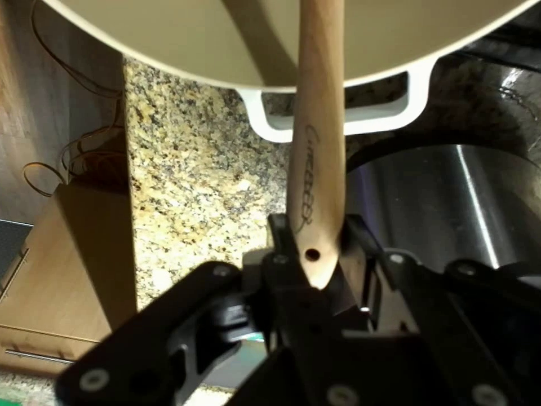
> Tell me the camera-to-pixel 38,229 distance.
Around 145.8 cm
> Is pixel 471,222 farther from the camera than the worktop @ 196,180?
No
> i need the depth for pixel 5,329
Around 118.3 cm
